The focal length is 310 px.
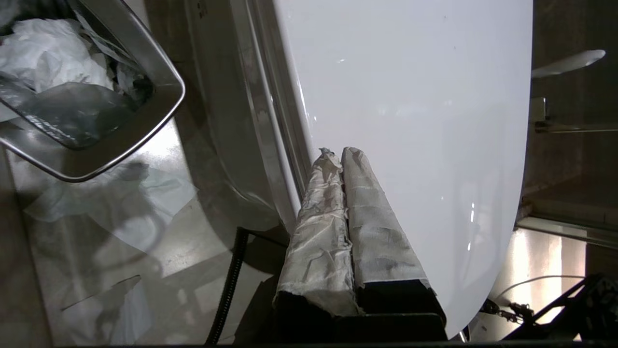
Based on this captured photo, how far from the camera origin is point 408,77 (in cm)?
33.8

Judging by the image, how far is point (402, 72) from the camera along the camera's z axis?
0.333m

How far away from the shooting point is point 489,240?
16.88 inches

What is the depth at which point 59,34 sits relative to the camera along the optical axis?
0.415m

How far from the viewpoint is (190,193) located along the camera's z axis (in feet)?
2.159

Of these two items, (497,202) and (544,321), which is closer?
(497,202)

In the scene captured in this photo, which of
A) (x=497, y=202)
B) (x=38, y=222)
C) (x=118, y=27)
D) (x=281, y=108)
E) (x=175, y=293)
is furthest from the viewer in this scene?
(x=175, y=293)

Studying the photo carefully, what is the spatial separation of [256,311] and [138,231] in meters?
0.319

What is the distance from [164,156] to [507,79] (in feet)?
1.996

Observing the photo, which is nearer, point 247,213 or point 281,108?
point 281,108

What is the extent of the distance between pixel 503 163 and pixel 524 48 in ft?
0.555

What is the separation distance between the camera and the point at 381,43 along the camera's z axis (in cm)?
31.7

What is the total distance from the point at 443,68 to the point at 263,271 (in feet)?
1.895

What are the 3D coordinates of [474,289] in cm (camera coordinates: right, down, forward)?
(21.9, 15.2, 42.2)

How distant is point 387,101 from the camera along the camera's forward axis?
1.066ft

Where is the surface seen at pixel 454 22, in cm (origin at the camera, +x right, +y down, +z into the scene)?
(16.8, -18.3, 37.1)

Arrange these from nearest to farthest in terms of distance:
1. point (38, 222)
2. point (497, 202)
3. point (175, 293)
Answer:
point (497, 202) < point (38, 222) < point (175, 293)

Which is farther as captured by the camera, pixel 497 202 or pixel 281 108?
pixel 497 202

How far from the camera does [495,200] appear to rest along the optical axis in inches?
16.92

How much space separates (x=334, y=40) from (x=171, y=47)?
0.479 m

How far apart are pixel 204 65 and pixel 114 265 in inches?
16.85

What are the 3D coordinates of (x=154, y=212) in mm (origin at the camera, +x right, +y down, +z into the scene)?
(-322, 72, 633)

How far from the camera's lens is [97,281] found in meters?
0.600
